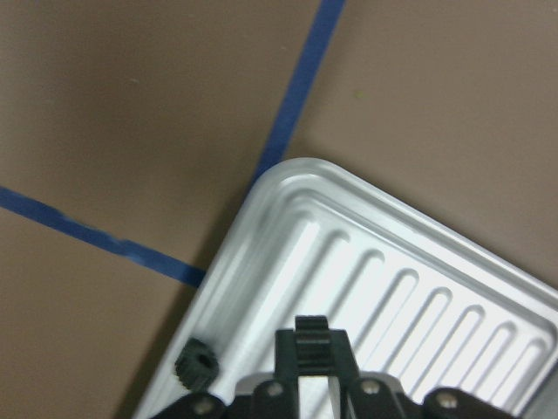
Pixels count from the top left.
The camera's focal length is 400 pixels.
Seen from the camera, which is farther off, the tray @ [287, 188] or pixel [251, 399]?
tray @ [287, 188]
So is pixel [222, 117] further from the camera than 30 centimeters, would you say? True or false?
False.
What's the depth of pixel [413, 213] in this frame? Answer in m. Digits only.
0.192
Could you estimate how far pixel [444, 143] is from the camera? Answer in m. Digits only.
0.192
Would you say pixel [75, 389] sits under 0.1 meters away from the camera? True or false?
False.
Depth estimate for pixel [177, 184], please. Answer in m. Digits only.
0.192
